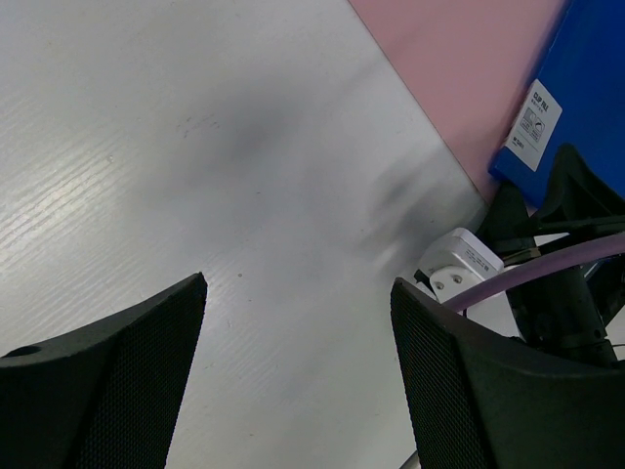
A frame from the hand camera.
Less than 10cm from the camera: is that where pixel (x=103, y=373) is?
yes
Camera-to-pixel (x=109, y=259) range?
26.1cm
Estimate the distance that separates pixel (x=92, y=218) and pixel (x=481, y=141).
33.8cm
Quick one: depth of pixel (x=194, y=168)?
27.2cm
Which is nearest the camera out of pixel (x=481, y=141) and pixel (x=574, y=297)?
pixel (x=574, y=297)
How far from the camera would you say pixel (x=205, y=174) is?
27.5cm
Estimate depth: pixel (x=92, y=218).
25.3cm
